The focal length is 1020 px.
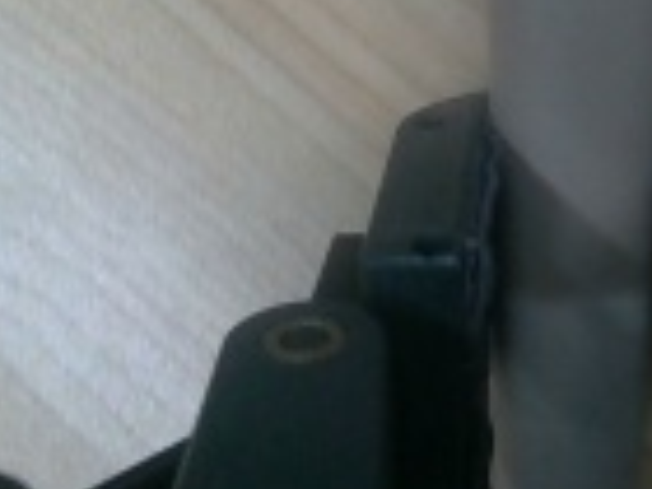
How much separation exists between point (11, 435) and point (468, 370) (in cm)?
6.6

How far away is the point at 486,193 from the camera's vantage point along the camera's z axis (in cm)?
8.1

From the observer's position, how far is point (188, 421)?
0.118 m

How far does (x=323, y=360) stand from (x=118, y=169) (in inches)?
2.31

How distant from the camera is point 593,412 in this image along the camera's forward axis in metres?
0.086

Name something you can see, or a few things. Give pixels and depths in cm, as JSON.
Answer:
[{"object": "grey rod", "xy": [579, 48], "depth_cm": 7.4}]

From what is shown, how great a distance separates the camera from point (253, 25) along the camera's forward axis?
0.388 ft

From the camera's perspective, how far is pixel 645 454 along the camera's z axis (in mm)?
101

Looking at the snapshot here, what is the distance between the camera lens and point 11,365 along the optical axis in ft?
0.400

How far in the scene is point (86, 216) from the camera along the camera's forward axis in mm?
121

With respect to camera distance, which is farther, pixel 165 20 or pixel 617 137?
pixel 165 20

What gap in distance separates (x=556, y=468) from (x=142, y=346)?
0.051 m

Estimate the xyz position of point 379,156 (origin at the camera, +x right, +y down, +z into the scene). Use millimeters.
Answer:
(6, -10, 115)

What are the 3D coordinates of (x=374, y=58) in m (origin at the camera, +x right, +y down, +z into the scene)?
(0.006, -0.021, 0.115)

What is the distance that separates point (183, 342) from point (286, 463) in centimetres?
5.9

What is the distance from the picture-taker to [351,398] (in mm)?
65

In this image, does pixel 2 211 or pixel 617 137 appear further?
pixel 2 211
